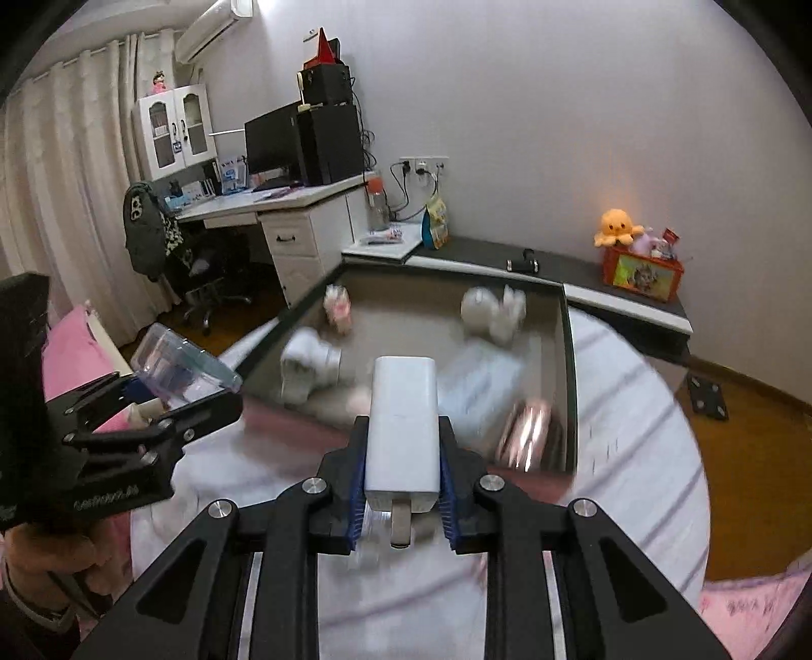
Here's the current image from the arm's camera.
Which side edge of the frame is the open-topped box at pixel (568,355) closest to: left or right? Right.
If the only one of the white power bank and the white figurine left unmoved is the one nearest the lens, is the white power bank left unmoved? Yes.
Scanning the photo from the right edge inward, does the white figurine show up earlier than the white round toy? Yes.
